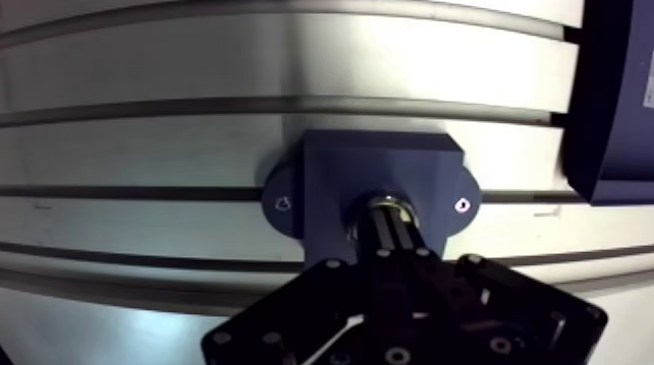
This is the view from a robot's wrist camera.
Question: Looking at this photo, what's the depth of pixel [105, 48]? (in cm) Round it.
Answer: Approximately 17 cm.

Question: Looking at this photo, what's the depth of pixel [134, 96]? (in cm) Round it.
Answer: Approximately 18 cm.

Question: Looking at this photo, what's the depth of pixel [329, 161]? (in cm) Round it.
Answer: Approximately 17 cm.

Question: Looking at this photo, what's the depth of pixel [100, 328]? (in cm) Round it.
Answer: Approximately 24 cm.

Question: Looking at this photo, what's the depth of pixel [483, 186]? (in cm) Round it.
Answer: Approximately 21 cm.

